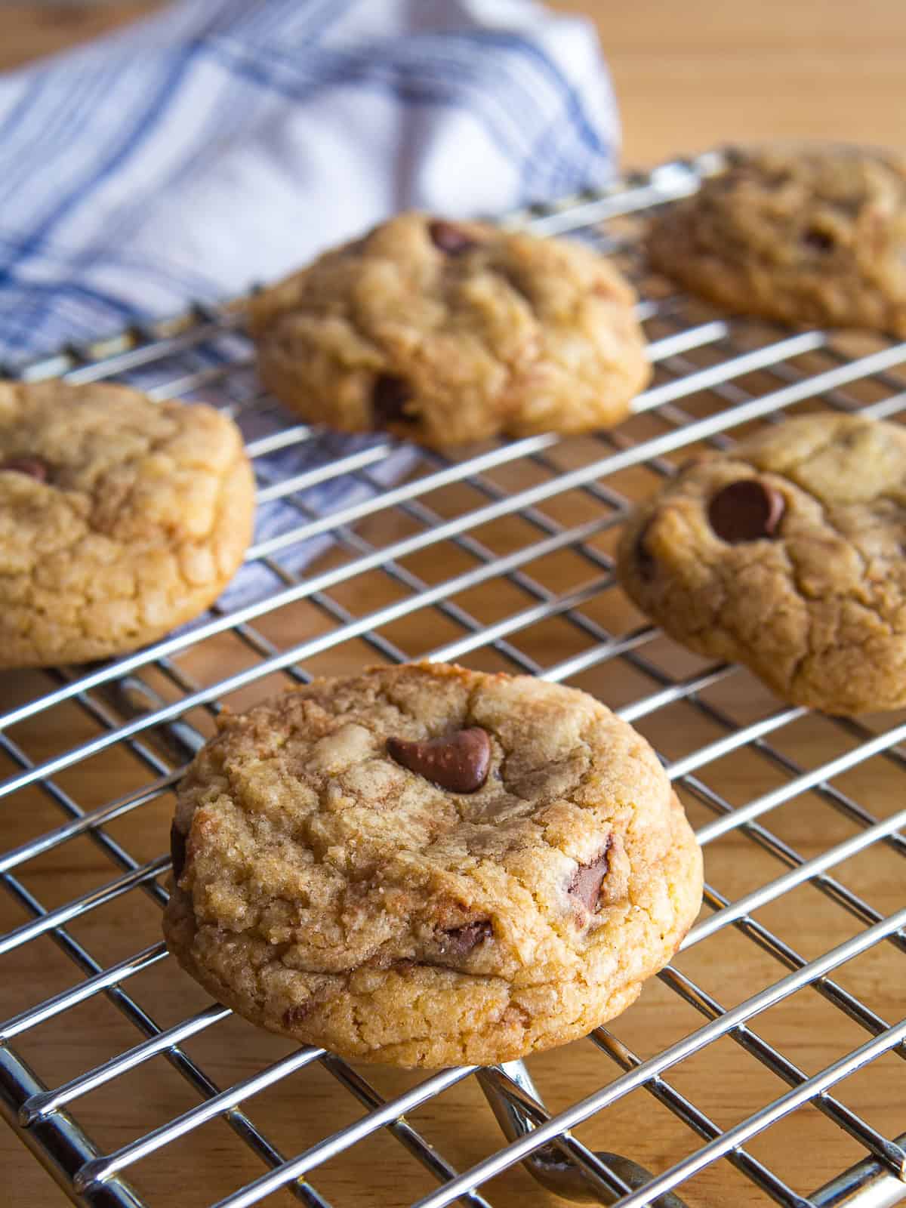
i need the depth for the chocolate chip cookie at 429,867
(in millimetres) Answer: It's about 262 millimetres away.
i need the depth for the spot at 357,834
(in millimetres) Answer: It's about 268 millimetres away.
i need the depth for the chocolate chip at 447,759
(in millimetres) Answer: It's about 278 millimetres away.
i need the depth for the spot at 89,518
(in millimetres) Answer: It's about 325 millimetres away.
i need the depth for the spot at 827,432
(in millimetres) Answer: It's about 345 millimetres away.
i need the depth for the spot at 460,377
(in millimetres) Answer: It's about 365 millimetres away.
